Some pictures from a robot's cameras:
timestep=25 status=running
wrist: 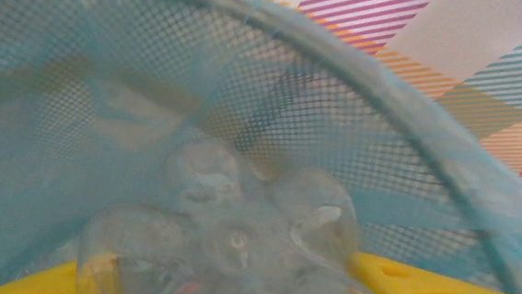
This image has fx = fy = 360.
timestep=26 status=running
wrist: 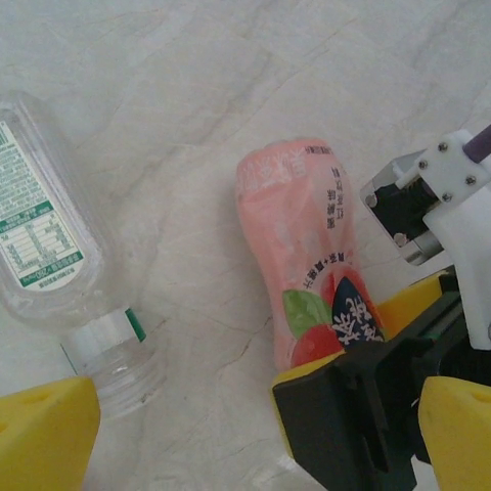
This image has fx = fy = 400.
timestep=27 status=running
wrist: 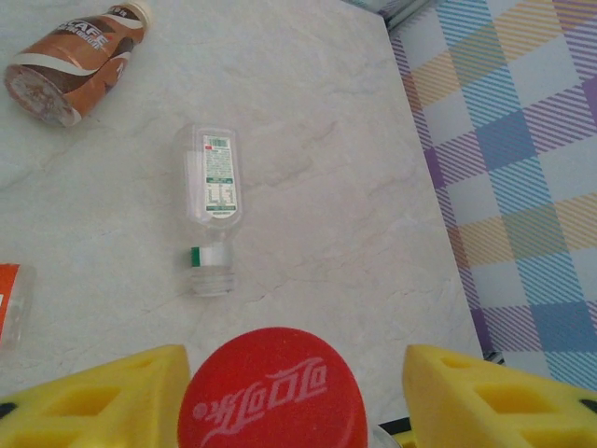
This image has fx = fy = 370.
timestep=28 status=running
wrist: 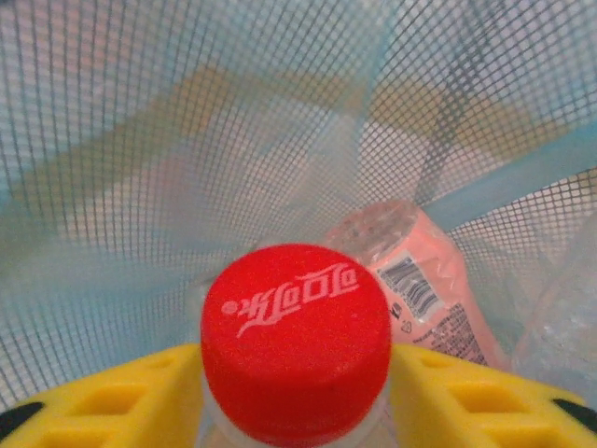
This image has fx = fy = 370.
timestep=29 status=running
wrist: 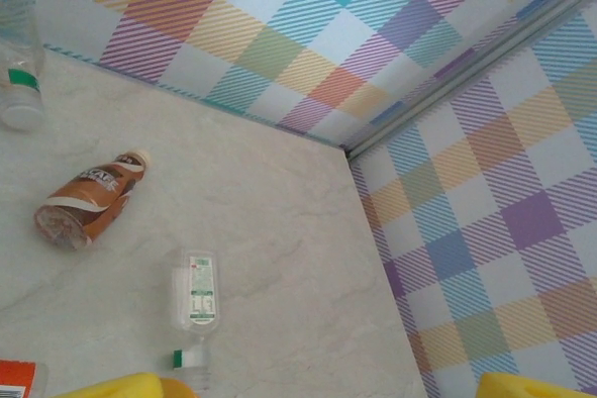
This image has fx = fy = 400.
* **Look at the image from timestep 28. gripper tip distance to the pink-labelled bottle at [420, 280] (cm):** 8
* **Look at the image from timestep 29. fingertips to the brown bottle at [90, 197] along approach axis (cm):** 31
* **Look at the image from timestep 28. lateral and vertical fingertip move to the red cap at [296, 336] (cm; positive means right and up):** 0, 2
